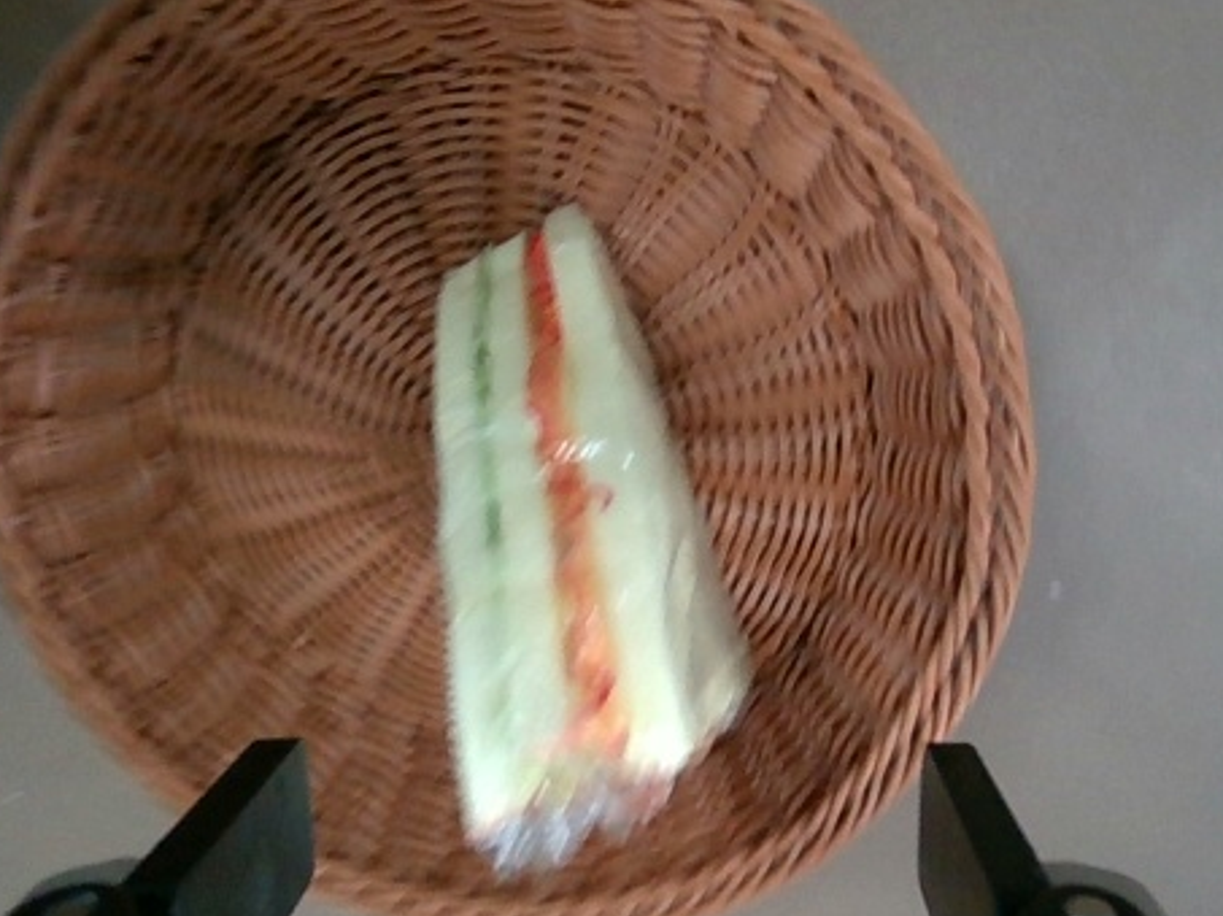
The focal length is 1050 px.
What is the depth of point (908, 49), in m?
0.289
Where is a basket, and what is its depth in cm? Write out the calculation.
Location: (355, 90)
Edges: (18, 124), (975, 686)
Span in pixels = √((975 - 18)² + (686 - 124)²) = 1110 px
Physical span ≈ 28.4 cm
Distance from the camera = focal length · physical span / span in pixels = 1050 · 28.4 / 1110 = 26.9 cm
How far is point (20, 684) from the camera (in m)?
0.373
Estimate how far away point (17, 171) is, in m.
0.268
